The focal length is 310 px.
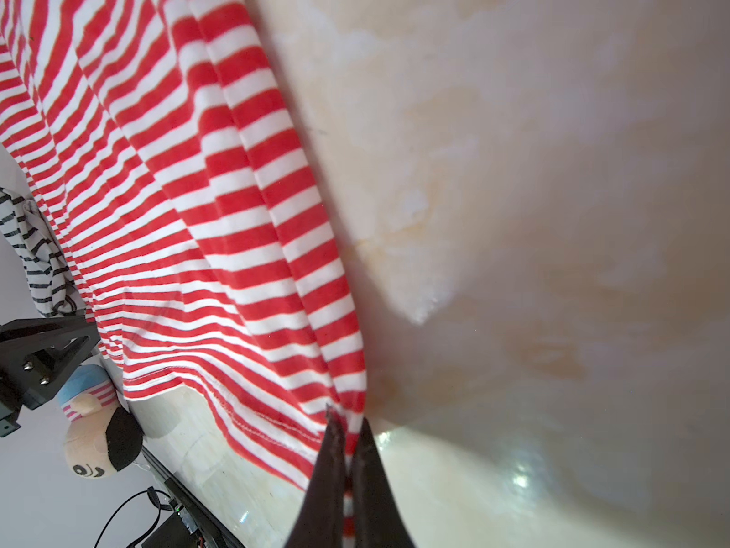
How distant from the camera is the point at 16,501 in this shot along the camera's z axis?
522 millimetres

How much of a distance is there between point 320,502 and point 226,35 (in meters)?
0.10

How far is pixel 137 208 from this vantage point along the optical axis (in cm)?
14.0

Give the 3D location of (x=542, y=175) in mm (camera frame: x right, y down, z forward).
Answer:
(29, -15, 52)

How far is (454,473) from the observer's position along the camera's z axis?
94 millimetres

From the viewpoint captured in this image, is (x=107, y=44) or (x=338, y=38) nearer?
(x=338, y=38)

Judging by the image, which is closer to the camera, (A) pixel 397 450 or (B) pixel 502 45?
(B) pixel 502 45

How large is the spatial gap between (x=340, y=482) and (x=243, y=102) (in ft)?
0.29

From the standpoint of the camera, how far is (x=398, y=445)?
10.5 cm

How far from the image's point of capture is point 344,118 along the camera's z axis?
2.65 inches

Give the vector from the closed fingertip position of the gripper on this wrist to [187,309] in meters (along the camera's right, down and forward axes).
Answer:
(-0.082, -0.030, 0.052)

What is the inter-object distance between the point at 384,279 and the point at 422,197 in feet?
0.08

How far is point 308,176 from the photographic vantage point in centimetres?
8.0

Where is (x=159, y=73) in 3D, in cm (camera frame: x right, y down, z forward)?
(-6.2, -5.6, 8.7)

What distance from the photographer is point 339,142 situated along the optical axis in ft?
0.23

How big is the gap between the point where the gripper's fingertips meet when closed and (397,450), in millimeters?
22

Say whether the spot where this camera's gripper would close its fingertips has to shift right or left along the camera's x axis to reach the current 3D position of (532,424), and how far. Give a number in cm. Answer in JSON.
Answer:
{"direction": "right", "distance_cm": 4.4}

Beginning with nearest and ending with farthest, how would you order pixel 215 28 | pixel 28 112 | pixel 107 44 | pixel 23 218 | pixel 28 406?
1. pixel 215 28
2. pixel 107 44
3. pixel 28 112
4. pixel 28 406
5. pixel 23 218

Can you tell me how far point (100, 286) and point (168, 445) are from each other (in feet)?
0.91

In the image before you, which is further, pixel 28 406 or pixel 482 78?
pixel 28 406

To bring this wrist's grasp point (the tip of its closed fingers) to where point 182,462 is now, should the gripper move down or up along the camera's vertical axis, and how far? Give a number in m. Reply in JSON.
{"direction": "down", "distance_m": 0.179}

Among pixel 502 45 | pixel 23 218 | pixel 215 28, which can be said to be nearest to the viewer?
pixel 502 45

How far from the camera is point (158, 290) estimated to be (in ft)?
0.53

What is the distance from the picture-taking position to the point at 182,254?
13.2cm

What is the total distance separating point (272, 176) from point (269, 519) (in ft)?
0.82

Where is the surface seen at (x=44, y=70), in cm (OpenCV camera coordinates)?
(-16.7, -9.9, 14.6)
